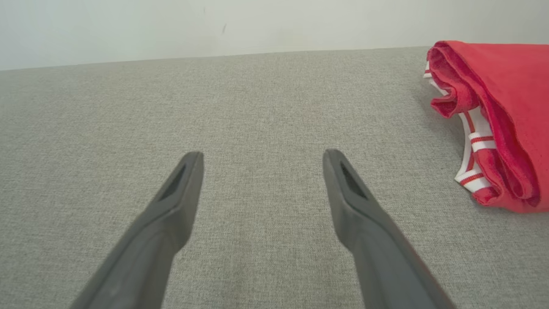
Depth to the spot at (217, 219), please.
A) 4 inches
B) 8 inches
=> B) 8 inches
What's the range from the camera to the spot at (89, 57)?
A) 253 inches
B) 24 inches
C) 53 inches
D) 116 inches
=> B) 24 inches
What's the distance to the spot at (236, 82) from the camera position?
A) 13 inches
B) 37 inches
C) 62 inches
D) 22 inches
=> A) 13 inches
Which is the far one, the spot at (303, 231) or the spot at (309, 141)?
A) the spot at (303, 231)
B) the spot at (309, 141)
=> B) the spot at (309, 141)
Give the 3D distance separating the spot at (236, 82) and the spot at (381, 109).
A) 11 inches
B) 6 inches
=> B) 6 inches
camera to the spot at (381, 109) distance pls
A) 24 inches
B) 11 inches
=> B) 11 inches
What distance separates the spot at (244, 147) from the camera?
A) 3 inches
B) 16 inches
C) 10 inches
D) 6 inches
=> C) 10 inches
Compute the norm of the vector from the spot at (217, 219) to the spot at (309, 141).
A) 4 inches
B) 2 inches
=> A) 4 inches
